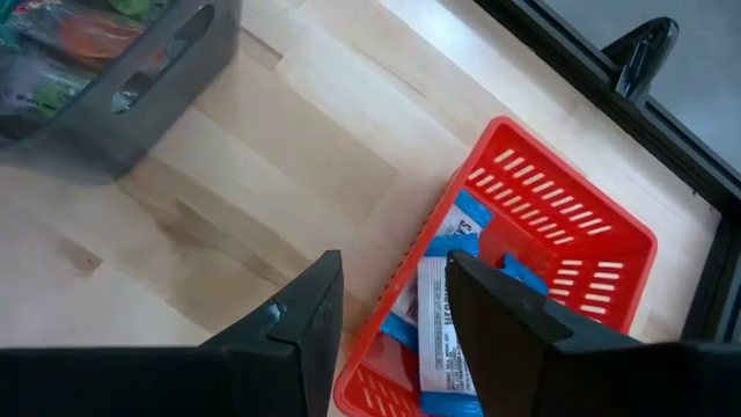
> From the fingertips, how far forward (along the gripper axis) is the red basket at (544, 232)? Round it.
12 cm
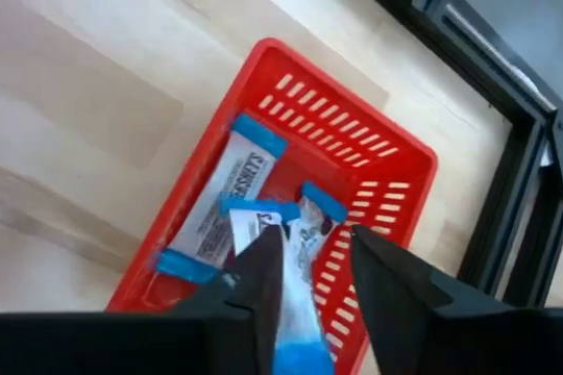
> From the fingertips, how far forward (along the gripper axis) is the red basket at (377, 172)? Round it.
10 cm
